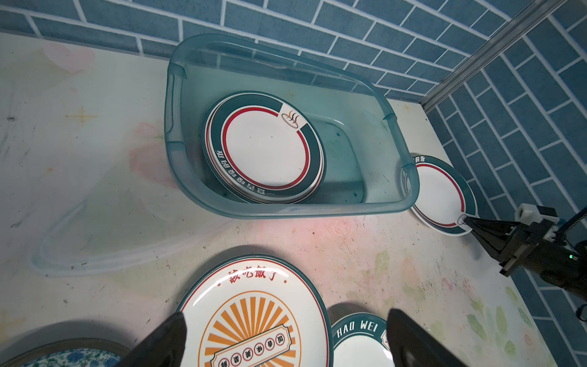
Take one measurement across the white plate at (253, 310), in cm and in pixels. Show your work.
Real size ≈ 16.8 cm
Opposite edges: (180, 310), (325, 310)
Apparent size = 325 − 180 = 145 px
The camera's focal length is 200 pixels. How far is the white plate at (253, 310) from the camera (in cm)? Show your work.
Distance from the camera = focal length × real size / apparent size = 200 × 16.8 / 145 = 23.2 cm
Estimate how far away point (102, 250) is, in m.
0.22
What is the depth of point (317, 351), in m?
0.25
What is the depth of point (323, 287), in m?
0.30
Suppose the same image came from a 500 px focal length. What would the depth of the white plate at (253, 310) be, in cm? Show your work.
Distance from the camera = focal length × real size / apparent size = 500 × 16.8 / 145 = 57.9 cm
